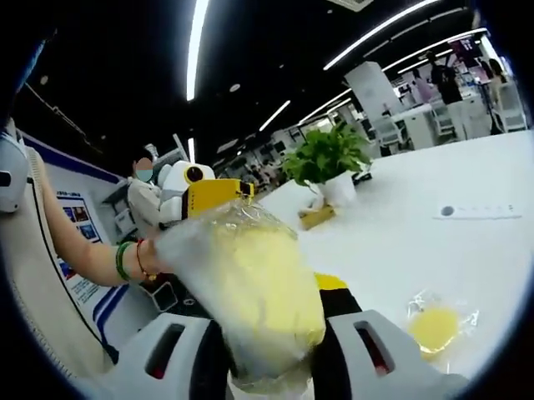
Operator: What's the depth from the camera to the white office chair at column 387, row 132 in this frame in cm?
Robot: 255 centimeters
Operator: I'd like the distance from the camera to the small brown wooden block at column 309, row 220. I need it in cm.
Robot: 65 centimeters
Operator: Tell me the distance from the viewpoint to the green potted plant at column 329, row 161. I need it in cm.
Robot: 59 centimeters
